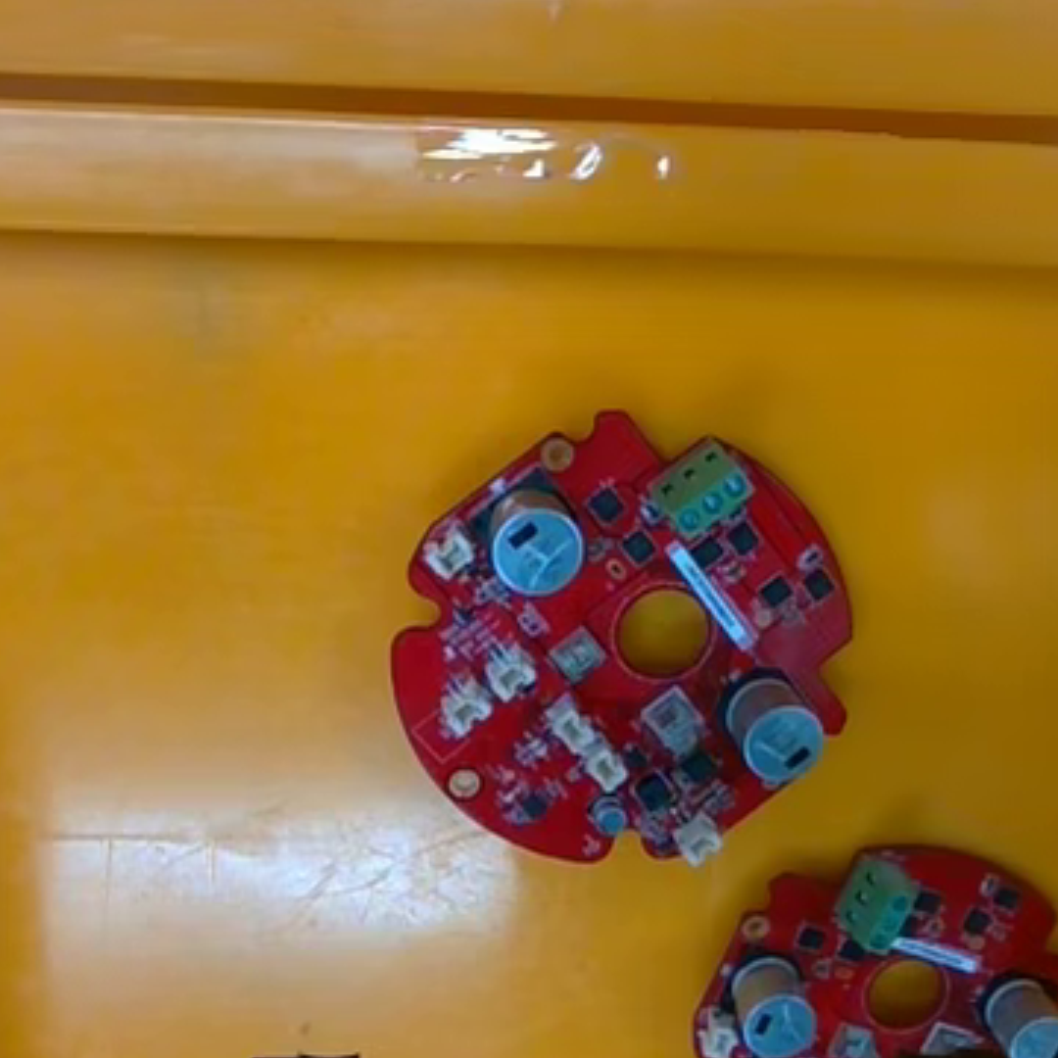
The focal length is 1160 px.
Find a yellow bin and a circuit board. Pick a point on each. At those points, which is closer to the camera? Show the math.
Yellow bin: pixel (260, 204), depth ~ 14.1 cm
Circuit board: pixel (524, 695), depth ~ 22.7 cm
Depths: 14.1 < 22.7
Answer: yellow bin
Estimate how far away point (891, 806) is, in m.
0.258
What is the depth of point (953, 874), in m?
0.264
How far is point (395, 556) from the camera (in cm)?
22.8
